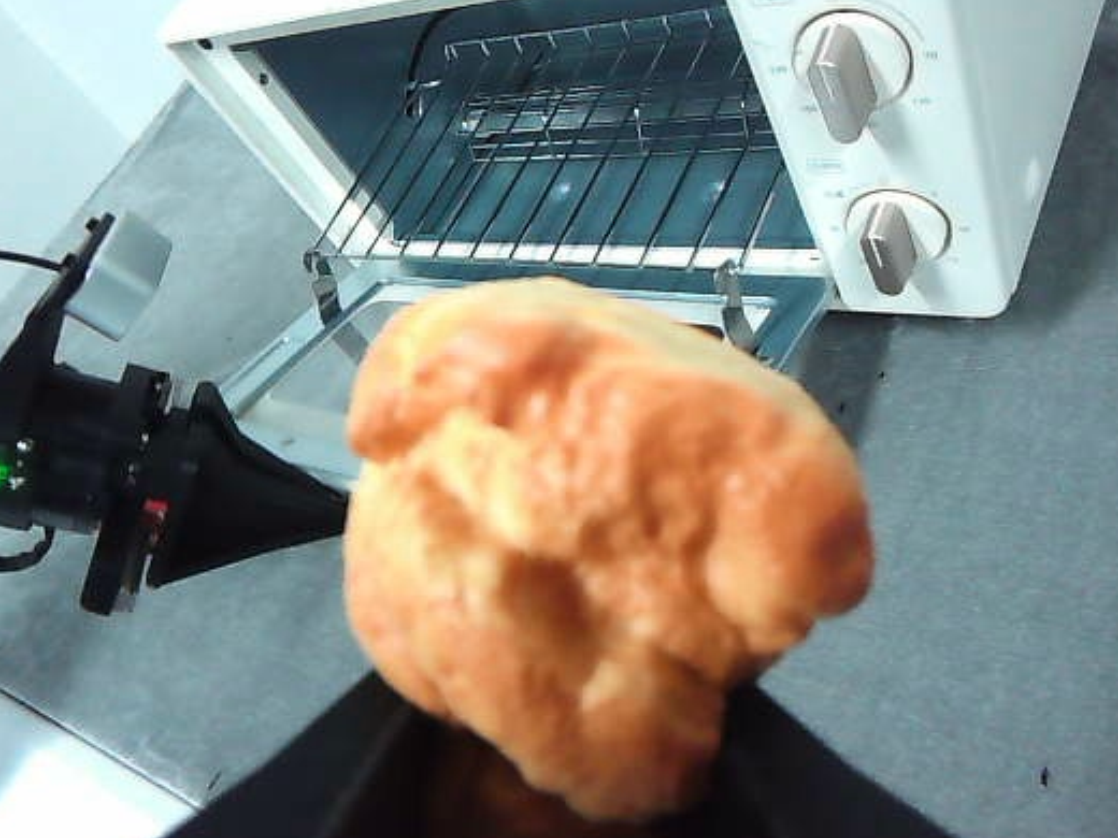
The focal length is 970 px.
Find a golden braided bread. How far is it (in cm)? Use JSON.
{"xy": [596, 529], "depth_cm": 8.1}
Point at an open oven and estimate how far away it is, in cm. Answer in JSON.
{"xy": [983, 123], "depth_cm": 31.0}
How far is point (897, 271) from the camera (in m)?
0.350
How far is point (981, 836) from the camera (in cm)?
30.4
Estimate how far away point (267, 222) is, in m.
0.736
